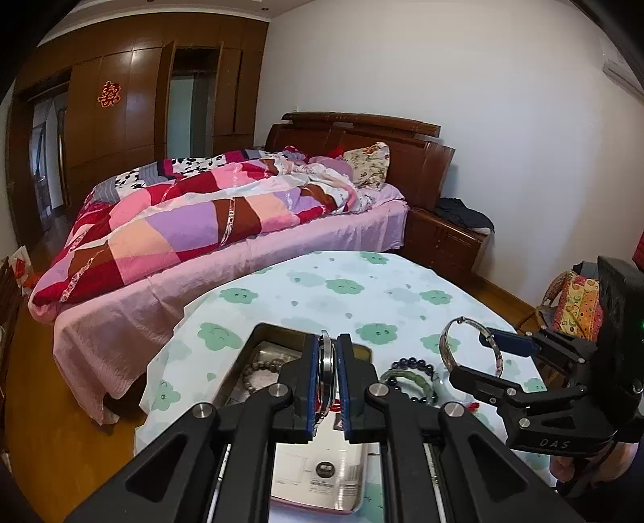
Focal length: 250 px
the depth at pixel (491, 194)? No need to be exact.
1.4 m
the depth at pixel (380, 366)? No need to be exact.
0.3 m
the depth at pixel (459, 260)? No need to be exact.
1.3 m
